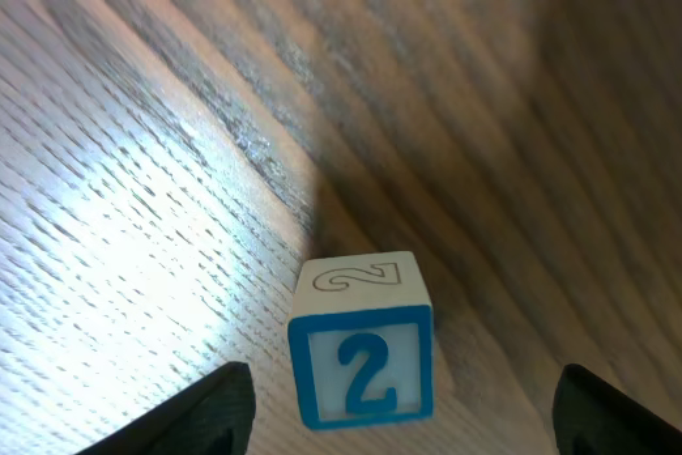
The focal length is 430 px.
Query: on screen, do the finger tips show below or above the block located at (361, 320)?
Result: Below
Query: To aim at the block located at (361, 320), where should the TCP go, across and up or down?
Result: Left by 0.7 cm; up by 1.9 cm
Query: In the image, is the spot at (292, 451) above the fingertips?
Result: No
